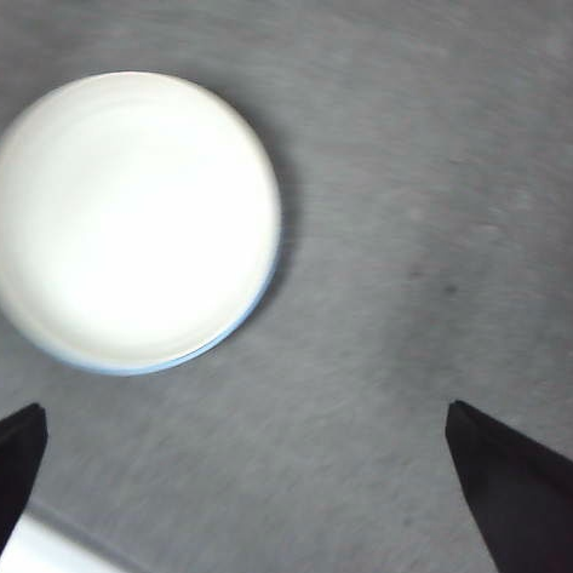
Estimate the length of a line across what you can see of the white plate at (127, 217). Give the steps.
Actual size ≈ 20.9 cm
Opposite edges: (128, 73), (128, 373)
Size in pixels = 373 - 73 = 300 px
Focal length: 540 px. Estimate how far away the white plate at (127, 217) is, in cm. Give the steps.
Distance from the camera = focal length * actual size / size in pixels = 540 * 20.9 / 300 = 37.6 cm
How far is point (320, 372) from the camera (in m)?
0.36
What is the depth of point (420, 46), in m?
0.39
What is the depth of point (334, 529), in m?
0.34
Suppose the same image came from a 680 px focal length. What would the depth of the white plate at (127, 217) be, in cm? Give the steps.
Distance from the camera = focal length * actual size / size in pixels = 680 * 20.9 / 300 = 47.4 cm
